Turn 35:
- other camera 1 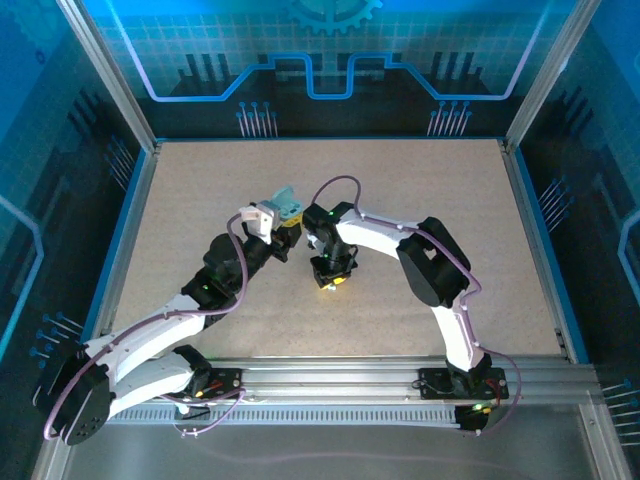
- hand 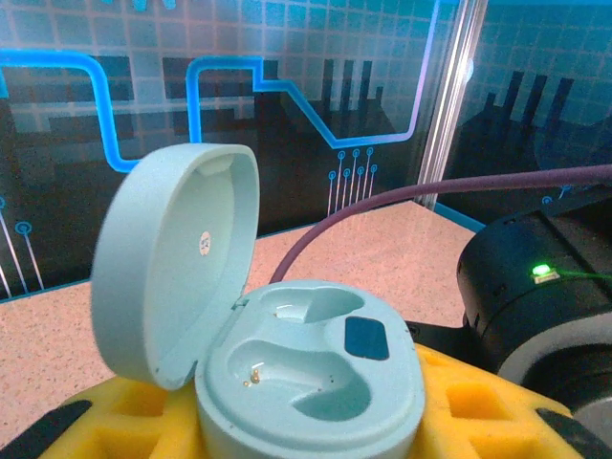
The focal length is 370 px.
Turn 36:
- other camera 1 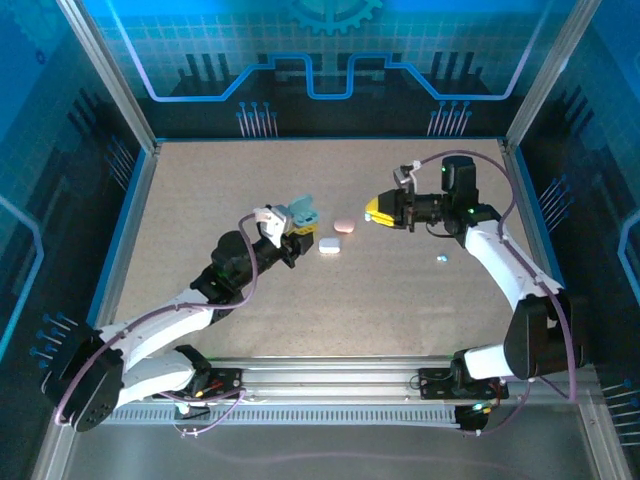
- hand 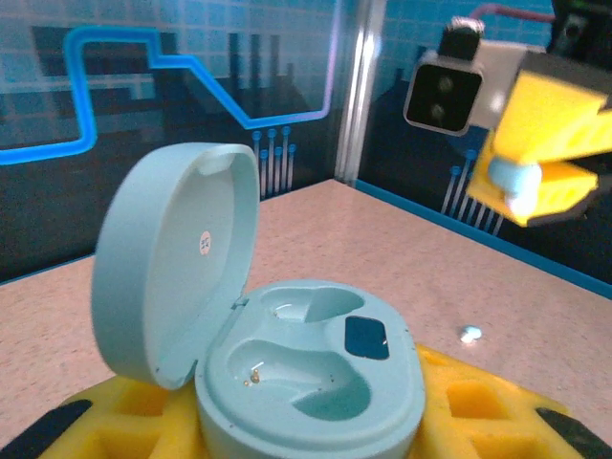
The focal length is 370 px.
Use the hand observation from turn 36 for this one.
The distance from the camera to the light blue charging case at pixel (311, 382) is 6cm.
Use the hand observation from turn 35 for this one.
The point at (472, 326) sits 14cm from the camera.
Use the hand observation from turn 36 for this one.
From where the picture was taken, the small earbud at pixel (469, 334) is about 44cm away.
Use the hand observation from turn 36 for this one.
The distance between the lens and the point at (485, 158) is 18cm.
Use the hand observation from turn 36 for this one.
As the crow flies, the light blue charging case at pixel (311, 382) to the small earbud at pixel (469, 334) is 44cm.
